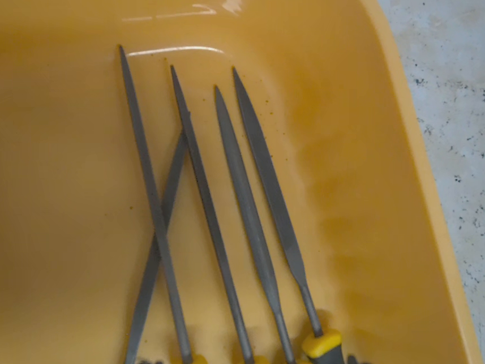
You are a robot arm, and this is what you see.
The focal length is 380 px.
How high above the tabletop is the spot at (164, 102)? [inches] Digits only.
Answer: 0.0
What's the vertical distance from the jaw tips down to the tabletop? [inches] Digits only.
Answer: 2.5
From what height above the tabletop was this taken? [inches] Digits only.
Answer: 6.2
